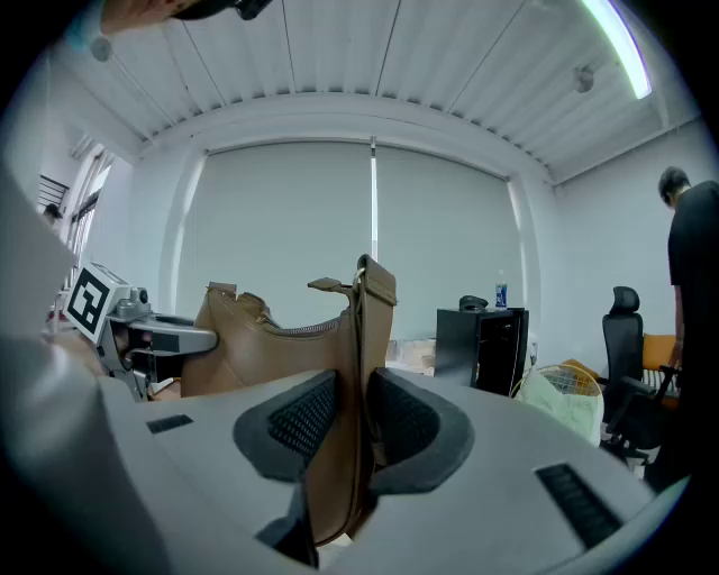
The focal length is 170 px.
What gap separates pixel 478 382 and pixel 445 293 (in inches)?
29.00

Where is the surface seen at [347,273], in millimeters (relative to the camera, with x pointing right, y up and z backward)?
(-76, 67, -1273)

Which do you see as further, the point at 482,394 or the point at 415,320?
the point at 415,320

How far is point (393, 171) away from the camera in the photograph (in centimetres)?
138.1

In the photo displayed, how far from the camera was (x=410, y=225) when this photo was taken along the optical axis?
135.3cm

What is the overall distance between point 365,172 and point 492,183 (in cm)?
156.9

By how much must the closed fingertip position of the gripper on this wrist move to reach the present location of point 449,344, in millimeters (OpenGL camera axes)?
(557, -317, -798)

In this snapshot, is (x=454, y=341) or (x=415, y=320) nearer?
(x=454, y=341)

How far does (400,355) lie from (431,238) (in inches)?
47.00

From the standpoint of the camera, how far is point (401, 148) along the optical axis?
1.409 m

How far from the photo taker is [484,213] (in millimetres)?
1474

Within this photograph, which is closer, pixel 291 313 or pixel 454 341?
pixel 454 341

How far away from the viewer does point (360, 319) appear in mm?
107

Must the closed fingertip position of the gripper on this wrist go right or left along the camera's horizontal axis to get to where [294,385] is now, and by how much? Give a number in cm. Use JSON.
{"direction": "left", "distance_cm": 2.7}

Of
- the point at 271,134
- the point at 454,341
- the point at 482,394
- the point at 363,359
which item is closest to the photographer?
the point at 482,394

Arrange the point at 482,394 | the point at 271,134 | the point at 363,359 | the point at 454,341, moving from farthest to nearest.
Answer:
1. the point at 271,134
2. the point at 454,341
3. the point at 363,359
4. the point at 482,394

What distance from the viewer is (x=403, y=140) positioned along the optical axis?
1.337 metres

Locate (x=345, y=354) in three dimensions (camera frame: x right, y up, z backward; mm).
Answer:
(-8, -48, -107)

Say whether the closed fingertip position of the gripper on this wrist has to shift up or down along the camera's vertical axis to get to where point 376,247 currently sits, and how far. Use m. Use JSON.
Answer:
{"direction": "up", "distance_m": 0.325}

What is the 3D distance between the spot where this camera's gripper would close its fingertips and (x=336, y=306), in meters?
1.156

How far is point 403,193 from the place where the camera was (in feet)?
4.498

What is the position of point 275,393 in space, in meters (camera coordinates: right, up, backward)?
(-0.040, -0.054, -0.069)

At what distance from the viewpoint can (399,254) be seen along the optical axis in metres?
1.320

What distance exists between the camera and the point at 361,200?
4.357 ft

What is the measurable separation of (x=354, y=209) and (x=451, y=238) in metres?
0.895

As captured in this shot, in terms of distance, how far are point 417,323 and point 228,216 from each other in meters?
1.805

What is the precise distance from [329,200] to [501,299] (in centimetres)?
139.5
